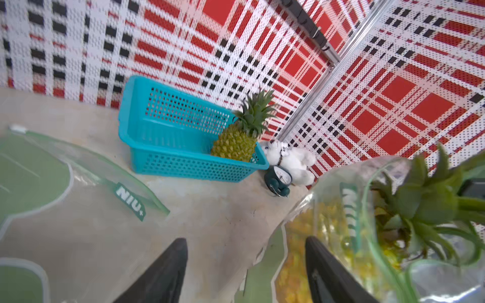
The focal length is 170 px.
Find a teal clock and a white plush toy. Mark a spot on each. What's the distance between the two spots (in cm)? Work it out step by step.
Teal clock: pixel (278, 178), depth ~ 58.9 cm
White plush toy: pixel (292, 158), depth ~ 63.8 cm
Gap across the image ~ 8.6 cm
Depth gap = 63.8 - 58.9 = 4.9 cm
Total distance = sqrt(gap across the image**2 + depth gap**2) = sqrt(8.6**2 + 4.9**2) = 9.9 cm
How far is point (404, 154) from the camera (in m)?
0.594
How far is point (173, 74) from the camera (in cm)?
51.6
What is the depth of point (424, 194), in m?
0.160
